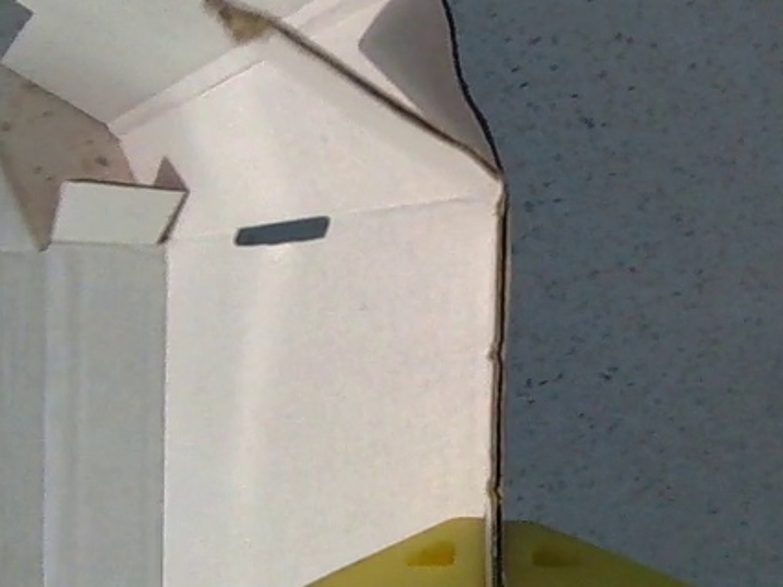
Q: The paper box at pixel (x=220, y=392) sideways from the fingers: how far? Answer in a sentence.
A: The side offset from the fingertips to the paper box at pixel (x=220, y=392) works out to 6.5 cm to the left.
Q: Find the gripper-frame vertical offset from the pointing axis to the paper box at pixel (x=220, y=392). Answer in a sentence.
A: For the arm to point straight at the paper box at pixel (x=220, y=392), its up/down shift in the gripper frame is 2.7 cm down.
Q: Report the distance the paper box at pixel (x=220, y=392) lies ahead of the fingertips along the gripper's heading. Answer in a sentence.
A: The approach-axis offset between the TCP and the paper box at pixel (x=220, y=392) is 7.7 cm.
